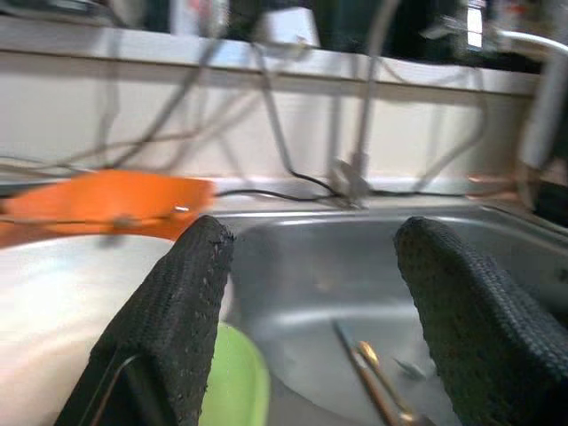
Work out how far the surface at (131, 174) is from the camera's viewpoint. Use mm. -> Depth: 456 millimeters.
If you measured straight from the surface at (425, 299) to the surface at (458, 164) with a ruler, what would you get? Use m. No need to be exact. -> ~0.71 meters
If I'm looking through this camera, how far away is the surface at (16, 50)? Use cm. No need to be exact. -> It's about 44 centimeters away.
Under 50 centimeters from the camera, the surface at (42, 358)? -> Yes
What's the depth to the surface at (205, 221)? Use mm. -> 96 millimeters, roughly.
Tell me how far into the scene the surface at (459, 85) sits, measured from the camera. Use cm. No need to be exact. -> About 62 centimeters from the camera.
